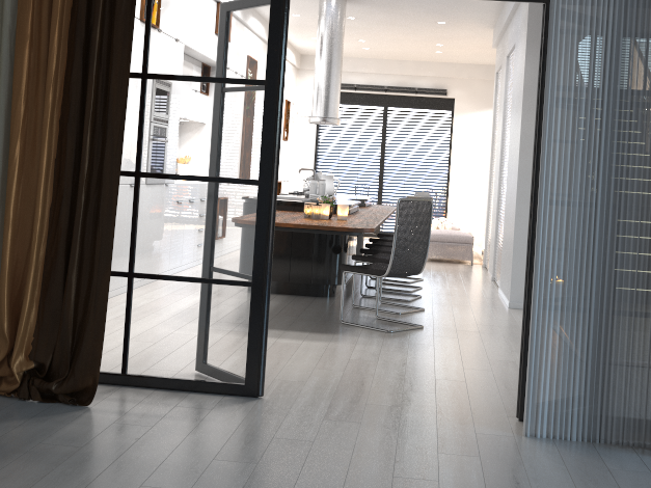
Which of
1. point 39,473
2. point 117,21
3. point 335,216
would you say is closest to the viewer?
point 39,473

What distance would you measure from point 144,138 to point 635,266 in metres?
2.52

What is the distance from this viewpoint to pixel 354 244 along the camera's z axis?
951cm

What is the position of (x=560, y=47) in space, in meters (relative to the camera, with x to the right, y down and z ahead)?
(1.11, -0.93, 4.28)

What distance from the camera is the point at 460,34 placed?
44.2 ft

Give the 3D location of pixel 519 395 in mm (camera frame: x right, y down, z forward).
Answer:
(972, 752, 4665)

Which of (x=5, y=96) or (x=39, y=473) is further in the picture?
(x=5, y=96)

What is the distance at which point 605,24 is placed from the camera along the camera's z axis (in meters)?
4.22

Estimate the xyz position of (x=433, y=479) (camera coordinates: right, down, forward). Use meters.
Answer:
(0.43, 0.92, 3.70)

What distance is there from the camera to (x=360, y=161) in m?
17.4

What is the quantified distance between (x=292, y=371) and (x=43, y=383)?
151 cm

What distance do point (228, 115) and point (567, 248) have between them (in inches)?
71.5

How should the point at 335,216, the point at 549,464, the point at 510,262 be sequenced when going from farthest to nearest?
the point at 510,262 > the point at 335,216 > the point at 549,464

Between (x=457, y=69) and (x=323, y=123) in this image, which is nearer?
(x=323, y=123)

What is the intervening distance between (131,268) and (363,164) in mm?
12780

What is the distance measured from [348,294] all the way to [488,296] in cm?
156

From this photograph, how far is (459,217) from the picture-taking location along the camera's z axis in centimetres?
1706

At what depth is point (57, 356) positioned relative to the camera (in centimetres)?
451

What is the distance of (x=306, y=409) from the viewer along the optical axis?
15.2ft

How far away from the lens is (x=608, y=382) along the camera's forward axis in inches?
171

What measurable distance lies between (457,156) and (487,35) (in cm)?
386

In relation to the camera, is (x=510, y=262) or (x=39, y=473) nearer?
(x=39, y=473)

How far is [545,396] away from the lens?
172 inches
